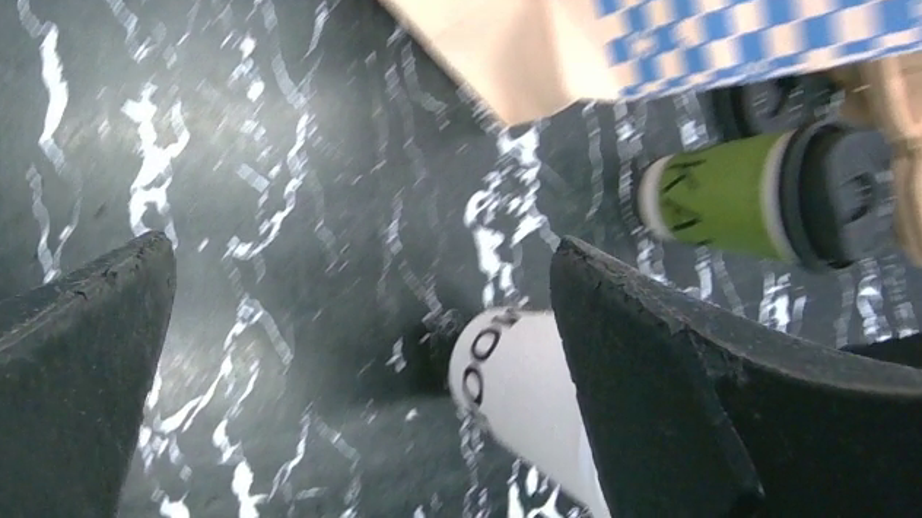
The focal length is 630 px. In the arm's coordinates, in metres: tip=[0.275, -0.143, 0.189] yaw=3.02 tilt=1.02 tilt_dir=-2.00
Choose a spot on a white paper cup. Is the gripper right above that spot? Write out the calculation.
White paper cup: pixel (508, 378)
Spot straight below the gripper: (203, 234)
Error right in the image ≈ 0.127 m
Error up in the image ≈ -0.067 m
Image right, in the arm's axes = (cos(yaw), sin(yaw)) = (cos(3.02), sin(3.02)) = (-0.993, 0.121)
Image up, in the arm's axes = (-sin(yaw), cos(yaw)) = (-0.121, -0.993)
Move = error right × image right + error up × image up = 0.127 × (-0.993, 0.121) + (-0.067) × (-0.121, -0.993) = (-0.118, 0.082) m
New position = tip + move = (0.275, -0.143) + (-0.118, 0.082) = (0.157, -0.061) m
Distance to move = √((-0.118)² + 0.082²) = 0.144 m
Lined up (within 0.02 m)? 0.144 ≥ 0.02, so no
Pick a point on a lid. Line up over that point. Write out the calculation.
Lid: pixel (839, 159)
Spot straight below the gripper: (203, 234)
Error right in the image ≈ 0.307 m
Error up in the image ≈ 0.040 m
Image right, in the arm's axes = (cos(yaw), sin(yaw)) = (cos(3.02), sin(3.02)) = (-0.993, 0.121)
Image up, in the arm's axes = (-sin(yaw), cos(yaw)) = (-0.121, -0.993)
Move = error right × image right + error up × image up = 0.307 × (-0.993, 0.121) + 0.040 × (-0.121, -0.993) = (-0.310, -0.003) m
New position = tip + move = (0.275, -0.143) + (-0.310, -0.003) = (-0.035, -0.146) m
Distance to move = √((-0.310)² + (-0.003)²) = 0.310 m
Already lined up (within 0.02 m)? 0.310 ≥ 0.02, so no
